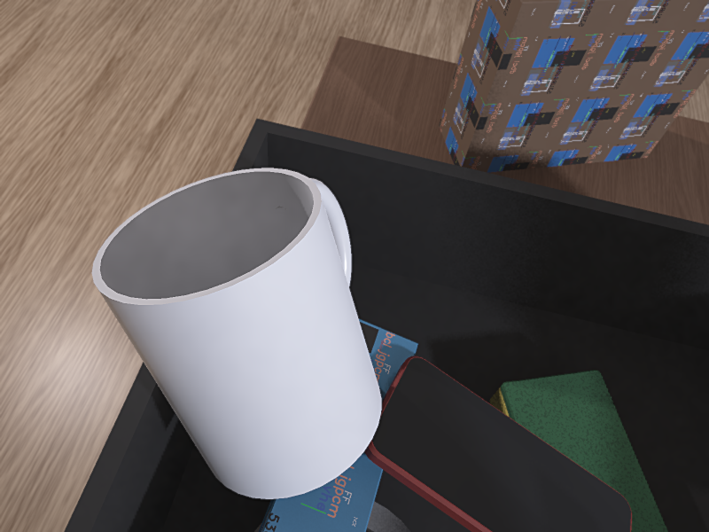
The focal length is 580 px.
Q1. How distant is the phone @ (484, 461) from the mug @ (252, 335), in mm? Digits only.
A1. 154

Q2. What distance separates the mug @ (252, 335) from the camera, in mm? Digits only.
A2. 199

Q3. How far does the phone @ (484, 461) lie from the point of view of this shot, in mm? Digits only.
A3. 290

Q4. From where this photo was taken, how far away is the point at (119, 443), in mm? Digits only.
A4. 247

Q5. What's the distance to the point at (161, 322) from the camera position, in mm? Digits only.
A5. 193

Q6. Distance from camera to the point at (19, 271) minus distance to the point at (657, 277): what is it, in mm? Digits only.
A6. 806

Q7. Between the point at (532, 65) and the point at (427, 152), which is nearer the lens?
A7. point at (532, 65)

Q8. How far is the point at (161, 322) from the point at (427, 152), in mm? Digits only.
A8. 378

